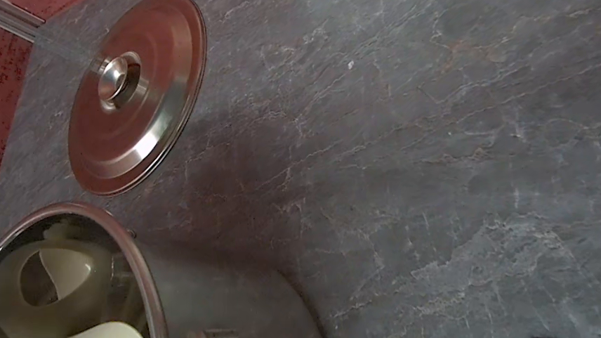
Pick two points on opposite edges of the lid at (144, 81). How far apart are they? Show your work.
Real span ≈ 26.1 cm
Edge pixels: (83, 188), (191, 0)
Apparent span = √((191 − 83)² + (188 − 0)²) = 217 px
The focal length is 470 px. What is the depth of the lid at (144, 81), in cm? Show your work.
Depth = focal length × real span / apparent span = 470 × 26.1 / 217 = 56.5 cm
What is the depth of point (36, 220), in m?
0.322
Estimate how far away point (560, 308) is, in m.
0.276
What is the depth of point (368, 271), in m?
0.352
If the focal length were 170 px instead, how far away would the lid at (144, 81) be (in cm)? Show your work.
Depth = focal length × real span / apparent span = 170 × 26.1 / 217 = 20.4 cm
